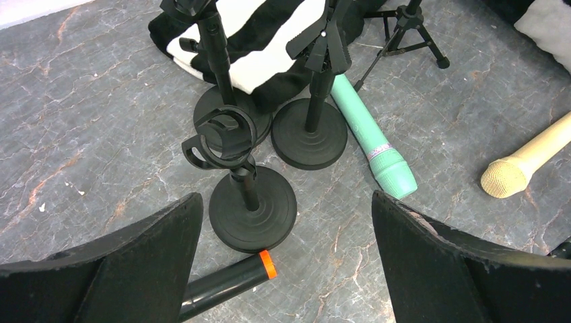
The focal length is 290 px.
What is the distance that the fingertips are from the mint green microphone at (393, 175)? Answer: approx. 9.9 in
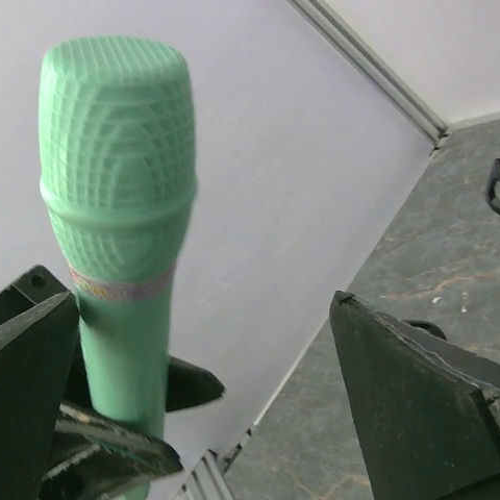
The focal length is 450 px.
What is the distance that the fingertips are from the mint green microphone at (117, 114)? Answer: approx. 2.8 in
